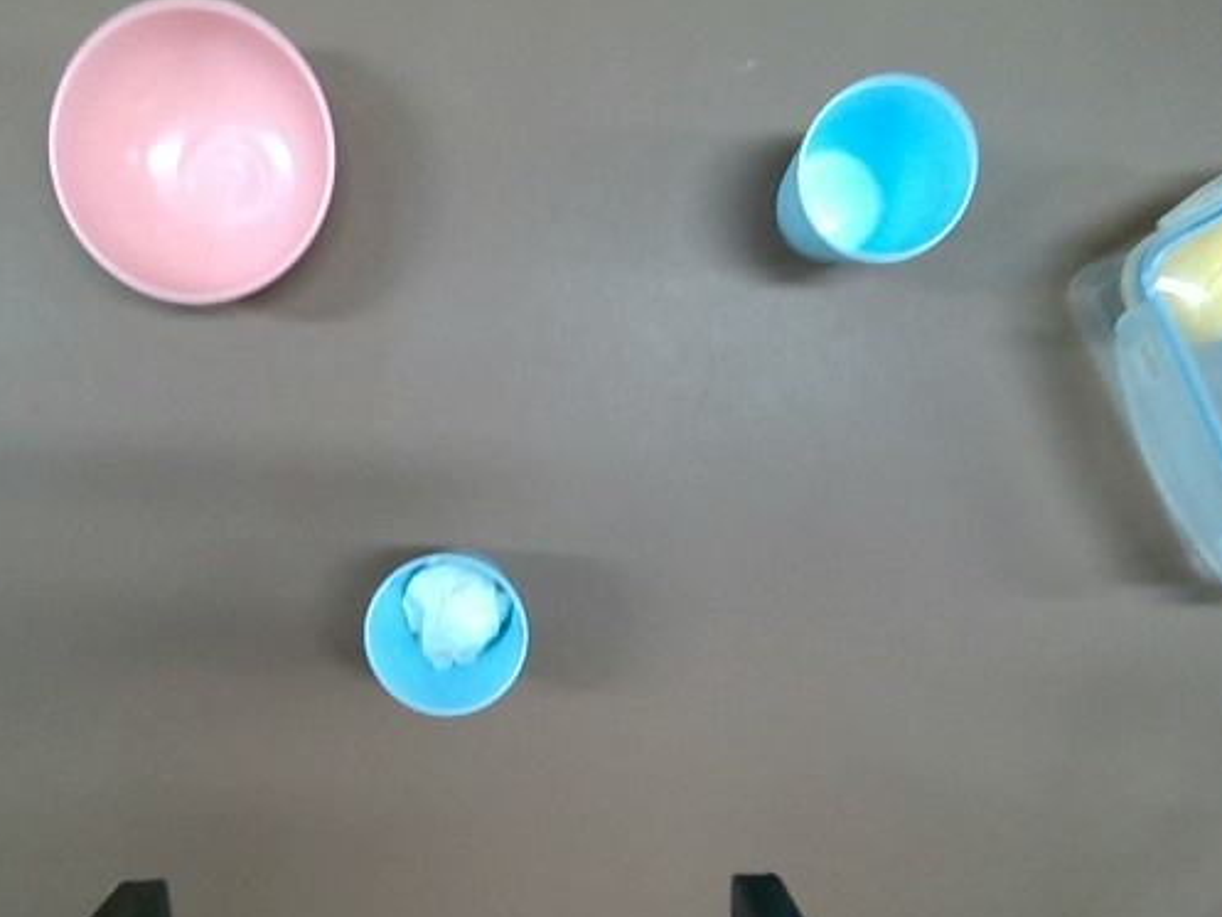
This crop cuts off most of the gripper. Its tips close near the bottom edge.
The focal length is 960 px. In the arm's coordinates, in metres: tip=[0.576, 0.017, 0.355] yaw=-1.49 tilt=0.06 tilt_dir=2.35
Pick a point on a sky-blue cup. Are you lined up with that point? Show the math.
Sky-blue cup: at (881, 180)
Where the gripper would land: (521, 550)
Offset right in the picture ≈ 0.183 m
Offset up in the picture ≈ 0.188 m
Picture right, in the arm's axes = (cos(yaw), sin(yaw)) = (cos(-1.49), sin(-1.49)) = (0.081, -0.997)
Picture up, in the arm's axes = (-sin(yaw), cos(yaw)) = (0.997, 0.081)
Move = offset right · picture right + offset up · picture up = 0.183 · (0.081, -0.997) + 0.188 · (0.997, 0.081) = (0.202, -0.167) m
Target = tip + move = (0.576, 0.017) + (0.202, -0.167) = (0.778, -0.150) m
Distance to move = √(0.202² + (-0.167)²) = 0.262 m
Lined up (within 0.02 m)? 0.262 ≥ 0.02, so no
